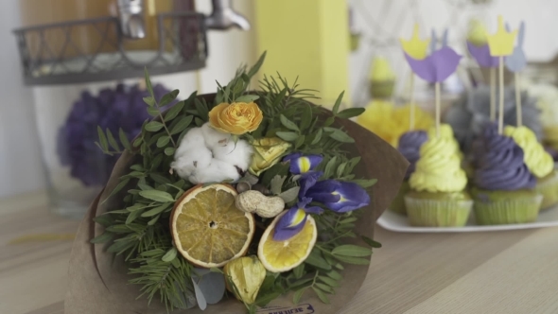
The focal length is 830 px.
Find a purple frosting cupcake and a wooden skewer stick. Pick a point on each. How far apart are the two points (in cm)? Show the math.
Purple frosting cupcake: pixel (503, 183), depth ≈ 78.7 cm
Wooden skewer stick: pixel (501, 95), depth ≈ 80.2 cm
Offset in the image plane ≈ 8.4 cm
Depth offset = 80.2 - 78.7 = 1.5 cm
Straight-line distance = √(offset in the image plane² + depth offset²) = √(8.4² + 1.5²) = 8.5 cm
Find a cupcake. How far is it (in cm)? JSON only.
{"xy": [438, 186], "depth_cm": 79.0}
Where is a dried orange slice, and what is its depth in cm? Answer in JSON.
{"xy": [211, 226], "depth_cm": 61.3}
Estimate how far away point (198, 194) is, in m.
0.609
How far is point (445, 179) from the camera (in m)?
0.790
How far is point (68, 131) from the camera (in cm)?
85.8
